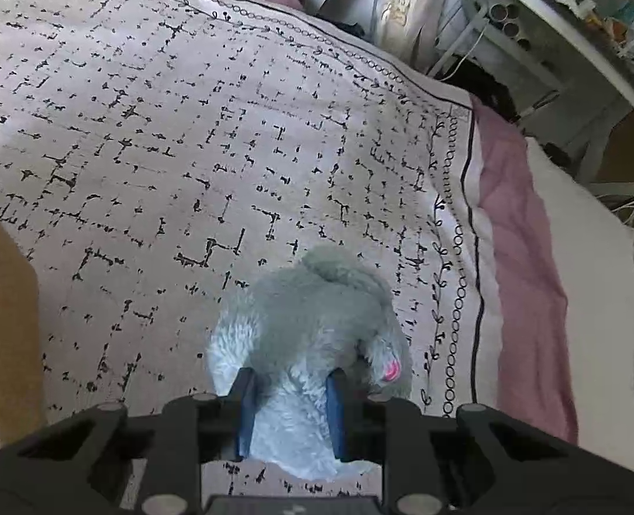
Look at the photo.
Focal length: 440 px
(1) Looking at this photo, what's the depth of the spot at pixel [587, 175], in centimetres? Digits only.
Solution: 107.8
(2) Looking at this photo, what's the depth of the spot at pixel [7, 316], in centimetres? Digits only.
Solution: 15.7
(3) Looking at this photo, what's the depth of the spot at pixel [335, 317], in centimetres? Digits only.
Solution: 15.7
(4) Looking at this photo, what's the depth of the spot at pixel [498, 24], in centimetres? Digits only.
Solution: 77.8
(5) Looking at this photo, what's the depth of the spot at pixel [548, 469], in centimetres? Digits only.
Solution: 6.3
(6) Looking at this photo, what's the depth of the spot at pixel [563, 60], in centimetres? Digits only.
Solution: 86.4
